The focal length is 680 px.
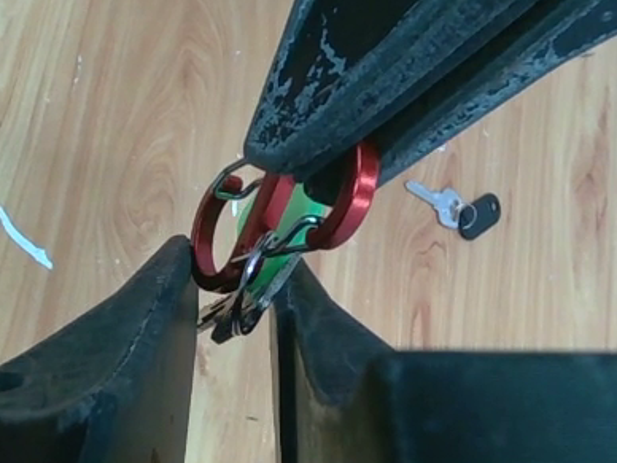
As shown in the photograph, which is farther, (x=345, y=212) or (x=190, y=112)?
(x=190, y=112)

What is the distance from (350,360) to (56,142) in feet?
0.770

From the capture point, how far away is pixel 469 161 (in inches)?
18.49

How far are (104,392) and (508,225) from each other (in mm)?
456

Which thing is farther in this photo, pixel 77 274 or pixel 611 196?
pixel 611 196

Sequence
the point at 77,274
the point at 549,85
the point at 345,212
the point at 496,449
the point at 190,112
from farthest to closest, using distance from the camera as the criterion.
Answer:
the point at 549,85
the point at 190,112
the point at 77,274
the point at 345,212
the point at 496,449

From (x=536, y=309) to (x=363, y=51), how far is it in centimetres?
46.3

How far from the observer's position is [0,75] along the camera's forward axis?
0.269 meters

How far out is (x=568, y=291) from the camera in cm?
54.4

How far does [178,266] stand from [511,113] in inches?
16.77

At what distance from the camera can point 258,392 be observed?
35.1cm

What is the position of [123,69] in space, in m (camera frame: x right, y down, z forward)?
(-0.086, -0.075, 0.305)

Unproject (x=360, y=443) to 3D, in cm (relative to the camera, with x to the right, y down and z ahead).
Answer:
(0.2, 1.0, 3.4)

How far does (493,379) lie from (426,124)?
0.197 feet

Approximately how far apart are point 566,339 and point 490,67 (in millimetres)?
496

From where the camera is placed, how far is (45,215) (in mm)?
281

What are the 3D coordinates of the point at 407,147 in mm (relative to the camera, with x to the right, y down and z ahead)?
(14, -12, 95)

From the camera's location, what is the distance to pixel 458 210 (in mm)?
457

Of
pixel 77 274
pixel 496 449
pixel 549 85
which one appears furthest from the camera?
pixel 549 85

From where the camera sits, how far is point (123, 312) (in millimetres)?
101

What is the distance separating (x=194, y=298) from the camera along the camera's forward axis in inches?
4.84

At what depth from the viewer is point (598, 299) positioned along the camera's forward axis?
57.1 centimetres

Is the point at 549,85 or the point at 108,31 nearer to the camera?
the point at 108,31
